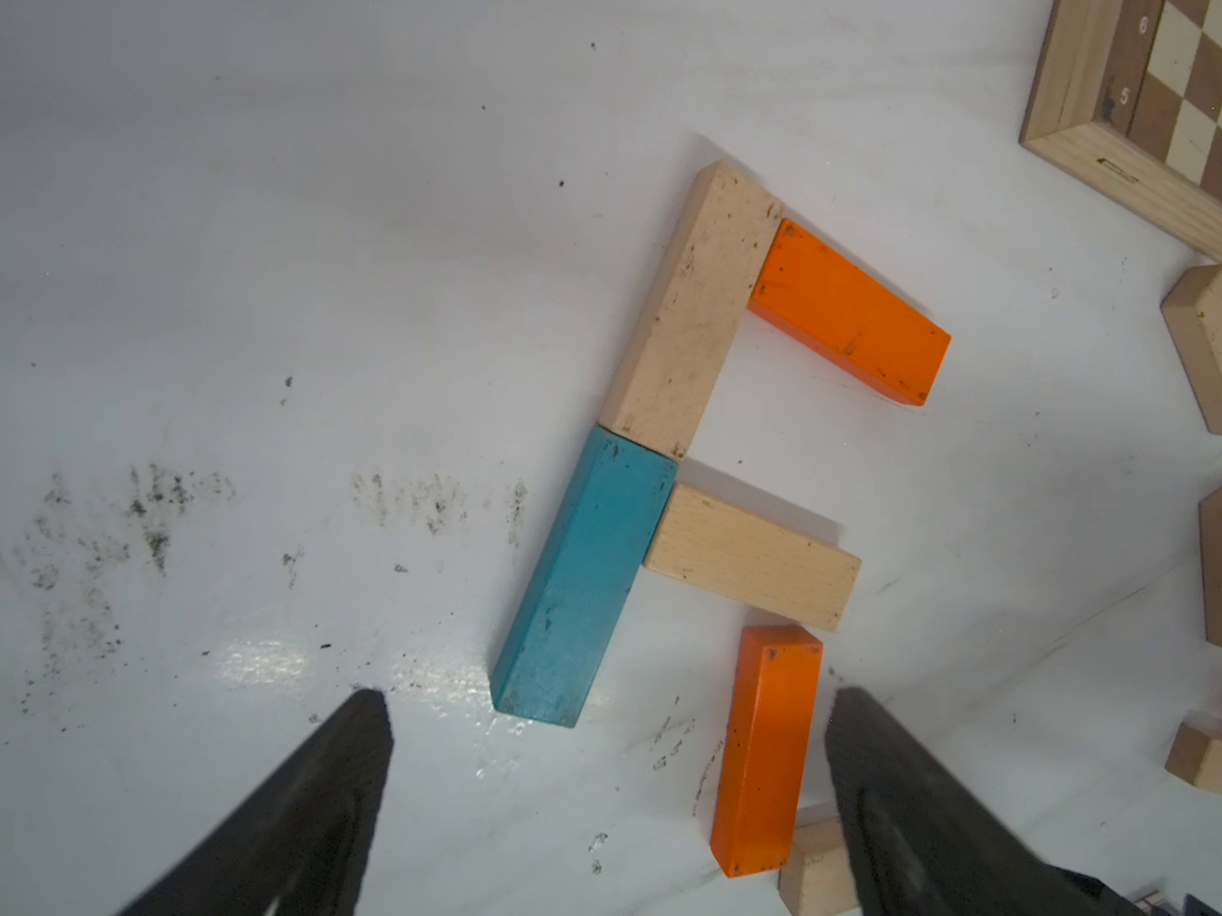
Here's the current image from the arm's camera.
the pale wooden block near (730, 219) width estimate ... 3.1 centimetres.
measured distance the pale wooden block near (730, 219) to the teal block near (621, 486) ... 8.9 centimetres.
grip width for the orange block near (813, 294) ... 3.2 centimetres.
the teal block near (621, 486) width, estimated ... 3.1 centimetres.
the teal block near (621, 486) tip-to-tip length ... 8.9 centimetres.
the pale wooden block near (730, 219) overall length ... 8.8 centimetres.
